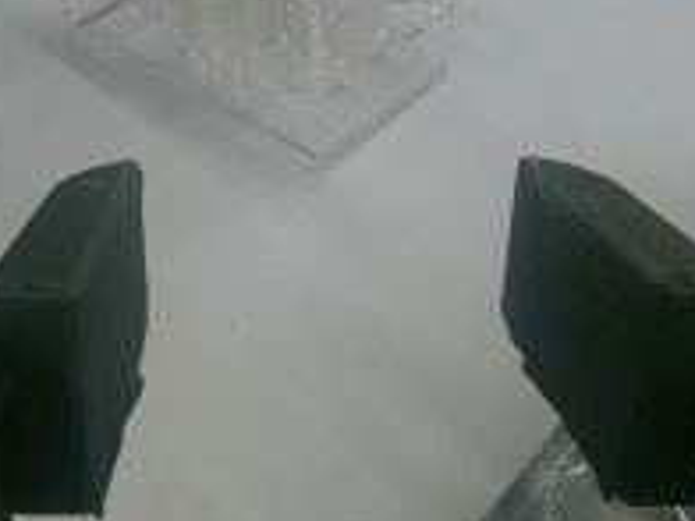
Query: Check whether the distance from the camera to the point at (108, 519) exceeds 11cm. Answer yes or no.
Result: Yes.
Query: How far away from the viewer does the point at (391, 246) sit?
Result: Its depth is about 25.5cm.
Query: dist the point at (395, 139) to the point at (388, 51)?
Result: About 3.3cm, straight-line.
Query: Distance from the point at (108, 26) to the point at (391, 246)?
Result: approx 18.3cm
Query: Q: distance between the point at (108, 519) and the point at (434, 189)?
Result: Straight line: 15.2cm.
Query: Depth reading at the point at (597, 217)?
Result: That's 8.9cm.
